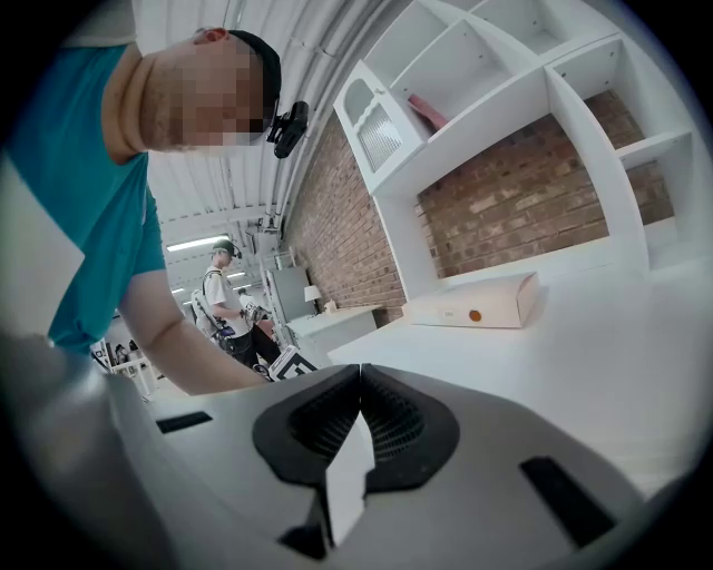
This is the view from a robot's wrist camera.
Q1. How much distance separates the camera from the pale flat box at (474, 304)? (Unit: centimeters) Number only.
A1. 30.2

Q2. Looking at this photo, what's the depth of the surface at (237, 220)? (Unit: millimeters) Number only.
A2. 2621

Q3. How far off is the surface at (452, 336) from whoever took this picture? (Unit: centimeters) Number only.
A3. 32.2

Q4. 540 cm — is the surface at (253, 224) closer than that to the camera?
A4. yes

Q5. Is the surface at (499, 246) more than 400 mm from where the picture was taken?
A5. yes

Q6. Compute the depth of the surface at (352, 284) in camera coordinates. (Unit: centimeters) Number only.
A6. 157.9

